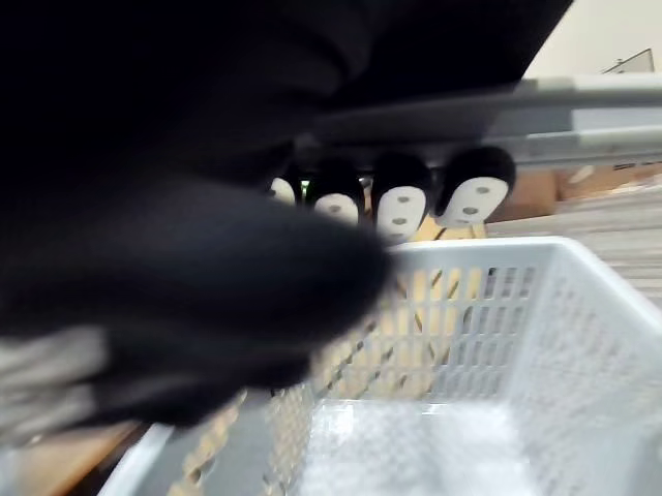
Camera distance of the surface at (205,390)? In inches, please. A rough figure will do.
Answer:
I'd say 3 in.
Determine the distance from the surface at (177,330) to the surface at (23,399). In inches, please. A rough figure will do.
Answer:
Approximately 2 in.
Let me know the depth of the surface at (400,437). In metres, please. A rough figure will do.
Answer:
0.31 m, roughly.
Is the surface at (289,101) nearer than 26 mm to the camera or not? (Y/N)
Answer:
N
